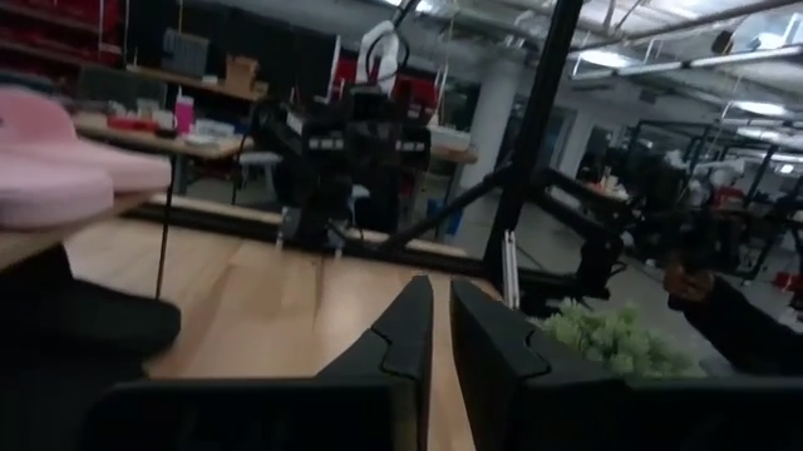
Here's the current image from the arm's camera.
Relative to my gripper, is the pink slide located at (52, 188) on the left or the right?
left

Determine the displacement, expressed in the gripper frame, that brings the fingertips to the plant located at (615, 338). Use metres. A rough figure will do.
0.18 m to the right / 0.16 m down / 0.21 m forward

Please report the distance between the lens and the pink slide located at (52, 188). Use metres. A rough figure will do.
0.26 m

left or right to line up w/ the black slide located at (75, 326)?
left

How much do I need to move up or down, in my own frame, to center the gripper on the black slide located at (75, 326)? Use metres. A rough figure will do.
0.15 m down

How far forward until the jaws are level with the black slide located at (75, 326)? Use metres. A rough figure will do.
0.21 m

